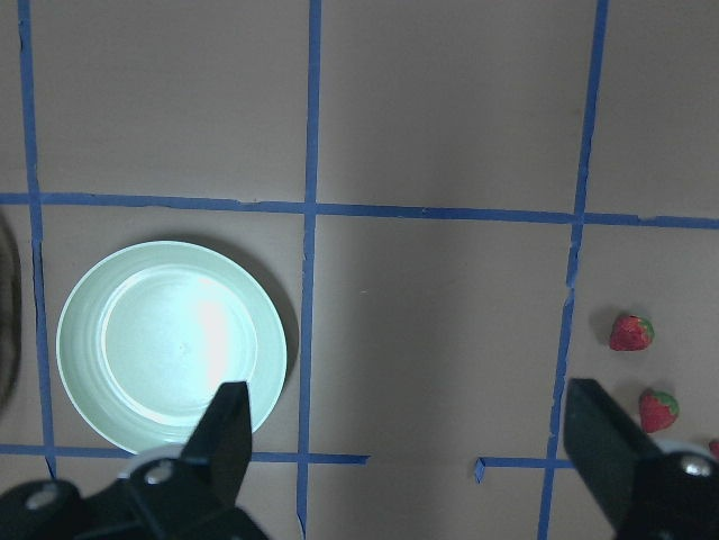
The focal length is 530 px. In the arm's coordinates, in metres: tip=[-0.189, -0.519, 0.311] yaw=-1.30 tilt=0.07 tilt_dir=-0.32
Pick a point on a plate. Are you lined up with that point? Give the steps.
Plate: at (165, 321)
Where the gripper would land: (375, 260)
Offset right in the picture: about -0.187 m
Offset up in the picture: about -0.051 m
Picture right, in the arm's axes = (cos(yaw), sin(yaw)) = (cos(-1.30), sin(-1.30)) = (0.267, -0.964)
Picture up, in the arm's axes = (-sin(yaw), cos(yaw)) = (0.964, 0.267)
Move = offset right * picture right + offset up * picture up = -0.187 * (0.267, -0.964) + (-0.051) * (0.964, 0.267) = (-0.099, 0.167) m
New position = tip + move = (-0.189, -0.519) + (-0.099, 0.167) = (-0.288, -0.352) m
Distance to move = sqrt((-0.099)^2 + 0.167^2) = 0.194 m
Lined up (within 0.02 m)? 0.194 >= 0.02, so no
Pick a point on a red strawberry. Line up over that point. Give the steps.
Red strawberry: at (633, 332)
Where the gripper would land: (375, 260)
Offset right in the picture: about 0.223 m
Offset up in the picture: about -0.065 m
Picture right, in the arm's axes = (cos(yaw), sin(yaw)) = (cos(-1.30), sin(-1.30)) = (0.267, -0.964)
Picture up, in the arm's axes = (-sin(yaw), cos(yaw)) = (0.964, 0.267)
Move = offset right * picture right + offset up * picture up = 0.223 * (0.267, -0.964) + (-0.065) * (0.964, 0.267) = (-0.003, -0.232) m
New position = tip + move = (-0.189, -0.519) + (-0.003, -0.232) = (-0.192, -0.751) m
Distance to move = sqrt((-0.003)^2 + (-0.232)^2) = 0.232 m
Lined up to begin with (within 0.02 m)? 0.232 >= 0.02, so no
